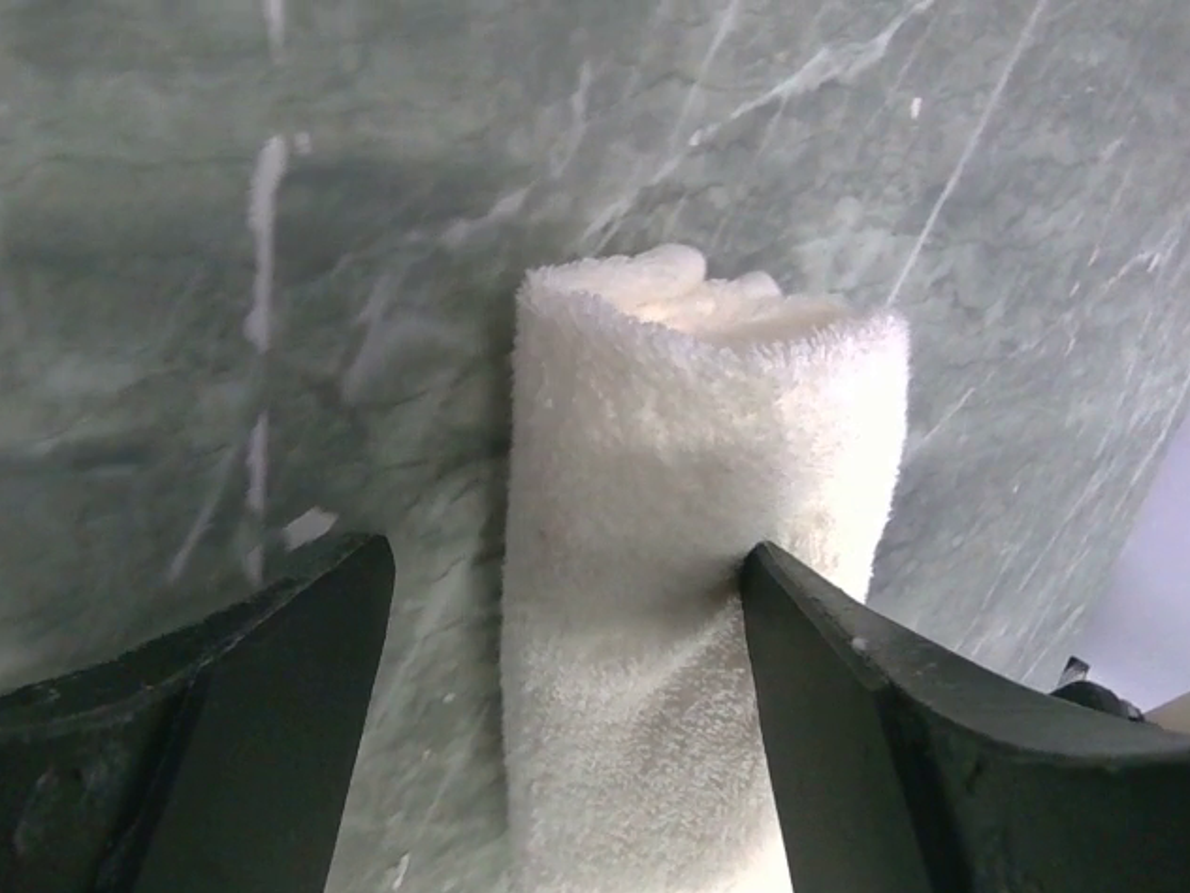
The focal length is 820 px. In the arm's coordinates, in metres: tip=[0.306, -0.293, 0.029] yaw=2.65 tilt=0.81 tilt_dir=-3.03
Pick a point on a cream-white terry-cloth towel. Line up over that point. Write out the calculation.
Cream-white terry-cloth towel: pixel (707, 441)
Spot straight below the gripper: (558, 549)
Gap right in the image ≈ 0.018 m
Gap up in the image ≈ 0.023 m
Image right, in the arm's axes = (cos(yaw), sin(yaw)) = (cos(2.65), sin(2.65)) = (-0.882, 0.472)
Image up, in the arm's axes = (-sin(yaw), cos(yaw)) = (-0.472, -0.882)
Move = gap right × image right + gap up × image up = 0.018 × (-0.882, 0.472) + 0.023 × (-0.472, -0.882) = (-0.027, -0.012) m
Goal = tip + move = (0.306, -0.293) + (-0.027, -0.012) = (0.279, -0.305) m
Distance to move = √((-0.027)² + (-0.012)²) = 0.030 m
Lined up before the move (within 0.02 m)? 0.030 ≥ 0.02, so no
